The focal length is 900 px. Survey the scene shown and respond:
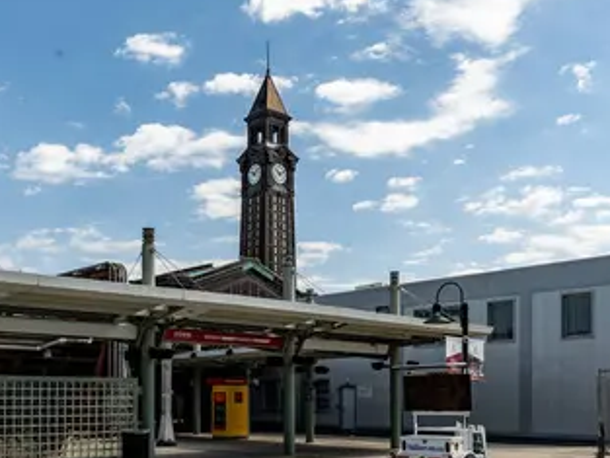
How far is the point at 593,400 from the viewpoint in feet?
103

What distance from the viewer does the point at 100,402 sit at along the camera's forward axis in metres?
18.1

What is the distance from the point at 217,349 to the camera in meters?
30.4

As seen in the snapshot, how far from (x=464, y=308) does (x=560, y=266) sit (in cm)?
1545

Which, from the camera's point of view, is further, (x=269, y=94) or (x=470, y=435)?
(x=269, y=94)

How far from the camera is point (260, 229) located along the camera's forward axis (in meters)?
70.5

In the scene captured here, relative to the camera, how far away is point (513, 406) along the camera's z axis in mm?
34012

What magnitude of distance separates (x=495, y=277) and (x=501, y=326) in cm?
192

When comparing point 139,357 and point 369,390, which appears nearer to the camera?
point 139,357

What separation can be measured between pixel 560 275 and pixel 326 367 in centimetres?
1195

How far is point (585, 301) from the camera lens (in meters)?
32.6

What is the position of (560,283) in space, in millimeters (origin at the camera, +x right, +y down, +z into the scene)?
(9329, 2025, 33335)

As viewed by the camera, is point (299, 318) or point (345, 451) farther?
point (345, 451)

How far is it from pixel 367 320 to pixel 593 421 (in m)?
14.2

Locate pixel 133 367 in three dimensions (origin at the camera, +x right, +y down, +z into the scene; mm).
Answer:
(-3659, 2953, 18866)

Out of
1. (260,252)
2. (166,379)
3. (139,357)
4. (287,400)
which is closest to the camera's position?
(139,357)

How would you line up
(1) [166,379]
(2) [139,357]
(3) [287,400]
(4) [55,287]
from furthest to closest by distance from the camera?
(1) [166,379] → (3) [287,400] → (2) [139,357] → (4) [55,287]

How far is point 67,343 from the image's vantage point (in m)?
28.8

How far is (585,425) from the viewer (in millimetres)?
31687

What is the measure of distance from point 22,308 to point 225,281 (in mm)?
20072

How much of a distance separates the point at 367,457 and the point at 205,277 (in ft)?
48.6

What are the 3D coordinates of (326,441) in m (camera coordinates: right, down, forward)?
(0.73, 7.23, 30.23)

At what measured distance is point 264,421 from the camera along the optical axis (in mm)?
43188
